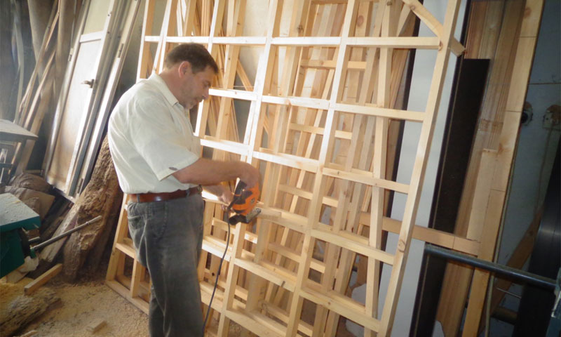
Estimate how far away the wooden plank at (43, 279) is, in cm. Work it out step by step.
Endpoints: (24, 292), (62, 266)
Actual span ≈ 39.7 cm
Span in pixels = √((62 - 24)² + (292 - 266)²) = 46 px
Focal length ≈ 290 px
Depth = focal length · actual span / span in pixels = 290 · 39.7 / 46 = 250.3 cm
